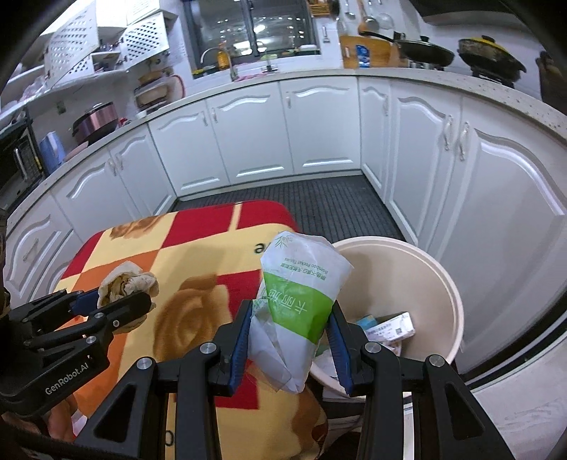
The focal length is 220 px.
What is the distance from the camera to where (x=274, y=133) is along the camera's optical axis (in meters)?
1.217

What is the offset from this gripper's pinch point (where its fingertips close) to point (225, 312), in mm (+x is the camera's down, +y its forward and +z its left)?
(30, 93, 65)

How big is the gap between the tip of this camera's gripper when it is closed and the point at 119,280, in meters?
0.130

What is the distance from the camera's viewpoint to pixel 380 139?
92.7 cm

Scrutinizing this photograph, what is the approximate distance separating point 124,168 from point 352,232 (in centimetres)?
129.0

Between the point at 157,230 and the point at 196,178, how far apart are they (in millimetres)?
1233

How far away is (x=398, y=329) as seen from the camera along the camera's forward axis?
14.90 inches

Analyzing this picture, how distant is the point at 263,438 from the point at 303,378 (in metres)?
0.105

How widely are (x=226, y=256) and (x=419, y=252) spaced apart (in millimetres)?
303

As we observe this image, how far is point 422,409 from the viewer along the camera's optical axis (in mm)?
50

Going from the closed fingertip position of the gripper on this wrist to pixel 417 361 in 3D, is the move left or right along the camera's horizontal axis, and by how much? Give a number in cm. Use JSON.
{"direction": "right", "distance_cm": 5.2}

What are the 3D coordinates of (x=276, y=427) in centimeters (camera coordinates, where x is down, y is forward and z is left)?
(14.6, 13.8, 0.7)

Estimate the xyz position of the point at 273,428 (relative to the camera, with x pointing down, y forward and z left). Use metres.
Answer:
(0.147, 0.137, 0.010)

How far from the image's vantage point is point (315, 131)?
1204 millimetres

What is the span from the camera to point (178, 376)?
0.063 meters

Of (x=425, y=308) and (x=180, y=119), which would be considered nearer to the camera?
(x=425, y=308)

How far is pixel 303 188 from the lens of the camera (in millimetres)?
1378

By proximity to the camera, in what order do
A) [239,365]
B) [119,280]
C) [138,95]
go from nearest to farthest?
[239,365]
[119,280]
[138,95]

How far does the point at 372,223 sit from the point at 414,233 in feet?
0.952

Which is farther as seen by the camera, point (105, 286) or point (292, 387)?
point (105, 286)

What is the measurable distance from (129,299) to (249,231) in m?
0.209

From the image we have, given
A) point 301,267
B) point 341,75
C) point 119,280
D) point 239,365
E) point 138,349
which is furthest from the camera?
point 341,75

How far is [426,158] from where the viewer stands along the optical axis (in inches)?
22.40

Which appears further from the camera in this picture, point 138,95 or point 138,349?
point 138,95

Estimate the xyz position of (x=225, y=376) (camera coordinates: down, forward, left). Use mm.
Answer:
(44, 66, 21)

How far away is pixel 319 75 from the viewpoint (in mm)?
939

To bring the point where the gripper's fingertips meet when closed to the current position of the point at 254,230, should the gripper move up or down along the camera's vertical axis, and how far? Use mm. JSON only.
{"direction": "up", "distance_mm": 67}
